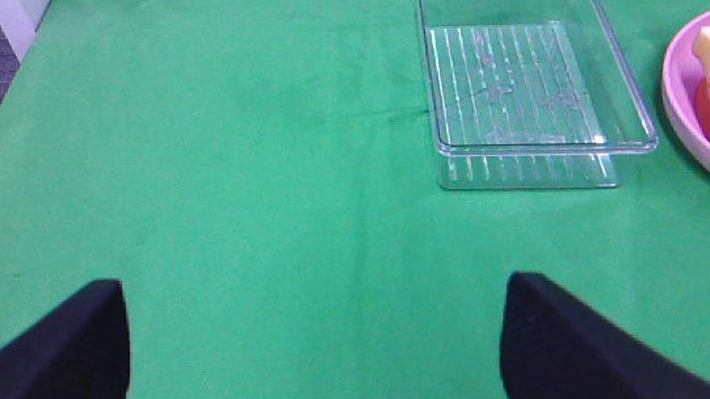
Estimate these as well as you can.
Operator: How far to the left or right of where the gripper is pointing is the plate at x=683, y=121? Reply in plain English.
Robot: About 24.9 centimetres right.
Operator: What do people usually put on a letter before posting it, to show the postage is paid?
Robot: A stamp
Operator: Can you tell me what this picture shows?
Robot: A see-through plastic container sits on a green surface, with part of a pink dish at the right edge and two dark gripper fingertips at the bottom.
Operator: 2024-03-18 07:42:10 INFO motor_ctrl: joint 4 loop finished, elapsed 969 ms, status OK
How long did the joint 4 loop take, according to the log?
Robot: 969 ms
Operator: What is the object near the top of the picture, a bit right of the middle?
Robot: A clear plastic container
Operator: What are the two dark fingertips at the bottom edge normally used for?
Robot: Gripping and picking things up
